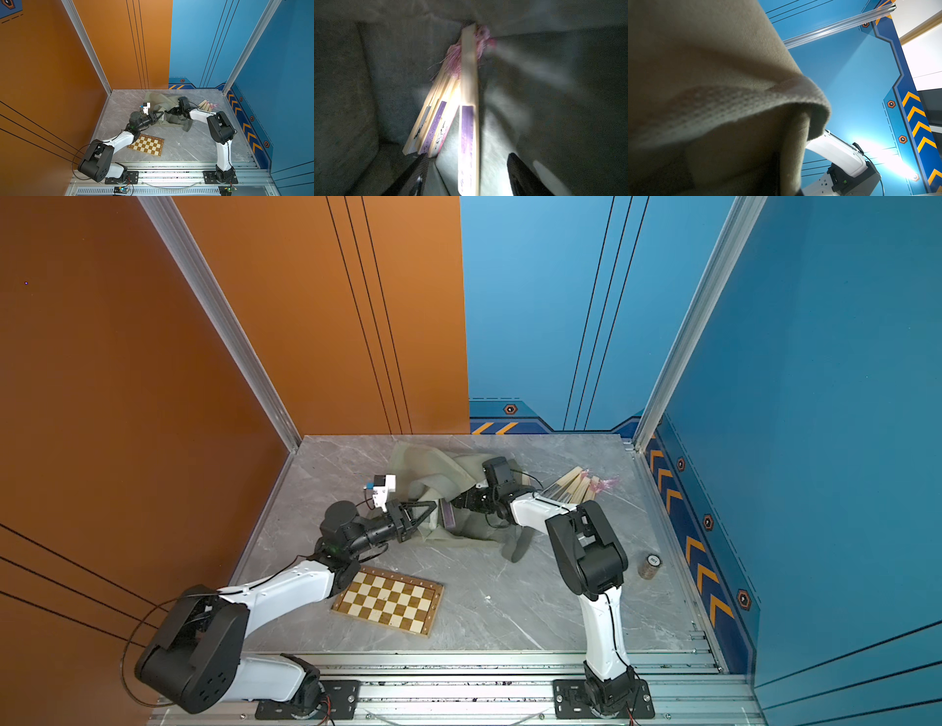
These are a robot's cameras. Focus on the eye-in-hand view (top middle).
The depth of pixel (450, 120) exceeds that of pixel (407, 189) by 124 millimeters.
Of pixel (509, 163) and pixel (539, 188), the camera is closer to pixel (539, 188).
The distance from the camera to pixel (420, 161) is 80 millimeters.
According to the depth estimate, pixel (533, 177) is 69 millimeters from the camera.
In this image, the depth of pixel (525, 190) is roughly 71 millimeters.
